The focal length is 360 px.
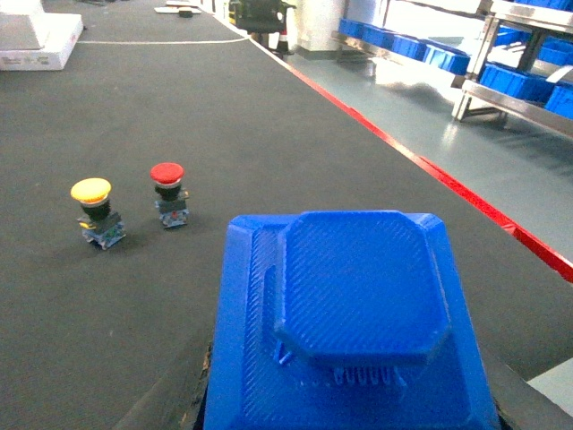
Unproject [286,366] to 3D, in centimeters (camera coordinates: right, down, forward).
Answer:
(-0.1, 2.5, 6.3)

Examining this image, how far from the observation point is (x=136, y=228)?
462mm

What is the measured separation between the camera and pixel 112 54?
110.7cm

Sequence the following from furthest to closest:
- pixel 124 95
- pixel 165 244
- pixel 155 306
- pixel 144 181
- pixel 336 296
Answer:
pixel 124 95 → pixel 144 181 → pixel 165 244 → pixel 155 306 → pixel 336 296

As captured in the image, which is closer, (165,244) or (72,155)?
(165,244)

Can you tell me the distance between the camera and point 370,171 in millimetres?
649

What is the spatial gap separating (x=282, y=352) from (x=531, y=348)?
16.79 inches

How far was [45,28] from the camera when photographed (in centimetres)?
101.0

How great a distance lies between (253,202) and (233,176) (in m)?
0.088

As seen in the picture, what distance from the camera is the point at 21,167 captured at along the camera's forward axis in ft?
1.846

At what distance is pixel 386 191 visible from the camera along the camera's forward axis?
1.961 ft

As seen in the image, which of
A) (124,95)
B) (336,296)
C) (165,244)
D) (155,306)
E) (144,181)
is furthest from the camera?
(124,95)

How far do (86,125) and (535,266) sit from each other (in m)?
0.798

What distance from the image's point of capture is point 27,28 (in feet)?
2.915

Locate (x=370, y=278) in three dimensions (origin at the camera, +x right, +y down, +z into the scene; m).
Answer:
(0.013, 0.010, 0.065)

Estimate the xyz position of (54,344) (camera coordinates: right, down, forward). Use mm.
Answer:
(-222, 111, 331)

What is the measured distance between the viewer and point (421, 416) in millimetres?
61

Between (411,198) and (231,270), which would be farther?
(411,198)

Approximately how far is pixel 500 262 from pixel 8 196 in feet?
2.211

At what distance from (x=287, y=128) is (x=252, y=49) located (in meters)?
0.678

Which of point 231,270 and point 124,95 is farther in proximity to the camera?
point 124,95

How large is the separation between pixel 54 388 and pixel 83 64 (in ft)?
3.276

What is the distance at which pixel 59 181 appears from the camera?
53.8 cm
